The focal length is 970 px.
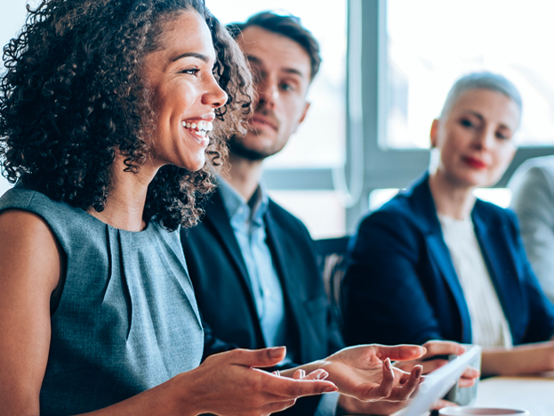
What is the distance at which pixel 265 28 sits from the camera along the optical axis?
219 cm

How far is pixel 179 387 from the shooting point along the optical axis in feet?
3.61

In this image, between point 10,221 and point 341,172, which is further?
point 341,172

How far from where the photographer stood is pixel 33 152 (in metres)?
1.36

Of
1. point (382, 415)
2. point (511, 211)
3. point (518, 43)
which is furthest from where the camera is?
point (518, 43)

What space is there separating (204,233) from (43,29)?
0.55 metres

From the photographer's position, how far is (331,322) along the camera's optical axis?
2.16 meters

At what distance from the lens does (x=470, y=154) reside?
225 cm

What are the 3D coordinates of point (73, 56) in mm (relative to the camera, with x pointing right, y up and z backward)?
(-294, 219, -1372)

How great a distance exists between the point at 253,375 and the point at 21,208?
0.42 m

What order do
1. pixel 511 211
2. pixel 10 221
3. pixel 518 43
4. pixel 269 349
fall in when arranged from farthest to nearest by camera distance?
pixel 518 43 → pixel 511 211 → pixel 10 221 → pixel 269 349

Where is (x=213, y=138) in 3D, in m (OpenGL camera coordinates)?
(-0.11, 0.12, -1.70)

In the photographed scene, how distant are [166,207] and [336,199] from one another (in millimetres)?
2783

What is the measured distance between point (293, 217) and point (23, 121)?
889mm

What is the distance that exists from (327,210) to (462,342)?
2195 millimetres

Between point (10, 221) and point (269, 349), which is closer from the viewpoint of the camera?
point (269, 349)

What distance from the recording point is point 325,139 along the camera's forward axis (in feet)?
14.2

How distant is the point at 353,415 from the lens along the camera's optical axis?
1514 millimetres

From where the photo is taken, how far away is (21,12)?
10.2 ft

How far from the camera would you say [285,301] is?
2.00m

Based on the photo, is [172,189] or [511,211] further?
[511,211]

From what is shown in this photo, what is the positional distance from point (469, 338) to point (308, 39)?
751mm

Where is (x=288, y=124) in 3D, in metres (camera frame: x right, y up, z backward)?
(0.02, 0.19, -2.21)
